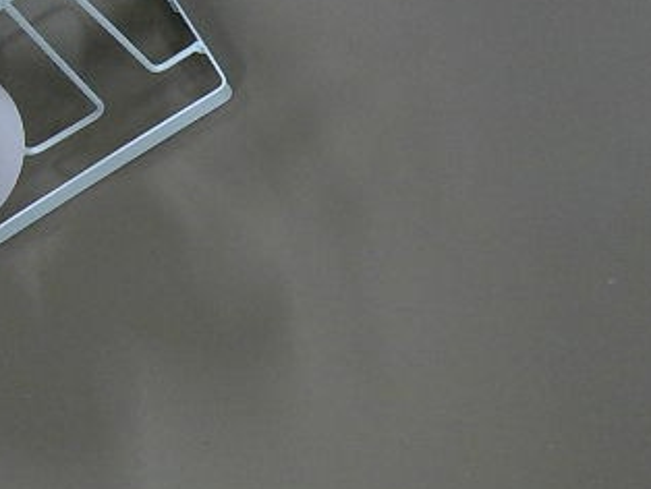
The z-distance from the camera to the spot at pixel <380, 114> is 472 millimetres.
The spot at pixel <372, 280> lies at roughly 452 millimetres from the camera.
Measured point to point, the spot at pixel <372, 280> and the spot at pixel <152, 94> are 144 millimetres apart.
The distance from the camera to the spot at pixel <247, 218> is 467 millimetres.
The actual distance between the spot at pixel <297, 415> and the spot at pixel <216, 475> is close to 46 millimetres.
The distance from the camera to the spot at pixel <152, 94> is 486 millimetres.
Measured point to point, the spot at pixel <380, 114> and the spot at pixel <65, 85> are 158 millimetres apart.
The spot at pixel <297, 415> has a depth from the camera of 441 millimetres.
